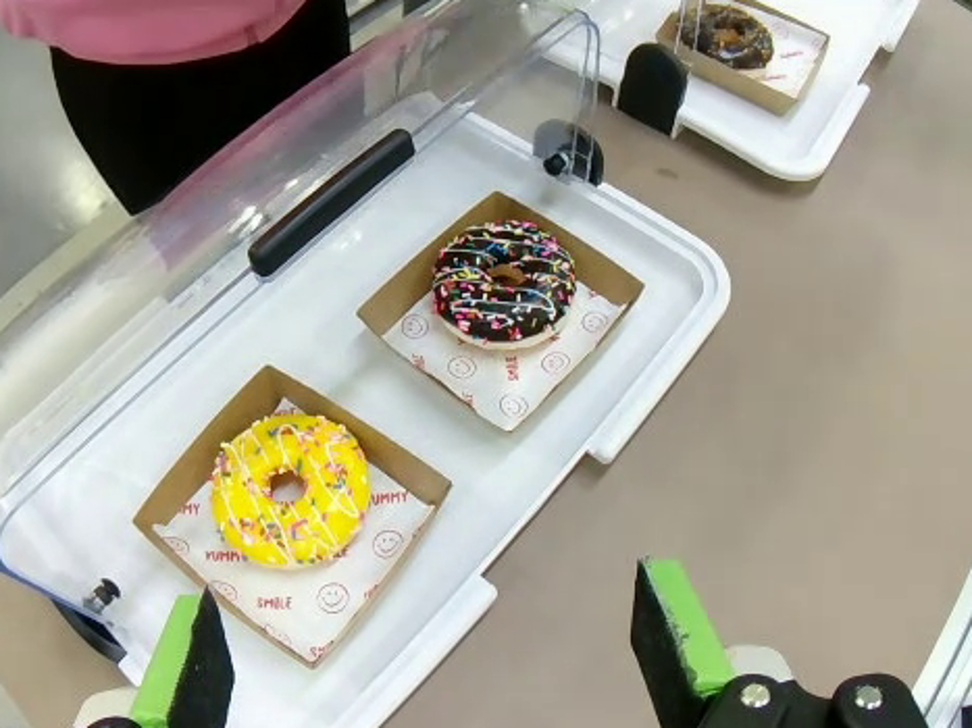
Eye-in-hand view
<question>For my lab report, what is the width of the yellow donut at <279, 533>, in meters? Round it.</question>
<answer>0.09 m</answer>
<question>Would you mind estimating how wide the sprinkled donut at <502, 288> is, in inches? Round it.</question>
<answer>4 in</answer>
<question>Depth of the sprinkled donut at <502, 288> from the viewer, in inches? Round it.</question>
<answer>19 in</answer>
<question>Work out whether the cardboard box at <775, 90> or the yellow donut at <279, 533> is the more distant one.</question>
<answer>the cardboard box</answer>
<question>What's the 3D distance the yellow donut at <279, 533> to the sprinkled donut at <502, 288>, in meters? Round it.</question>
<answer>0.20 m</answer>
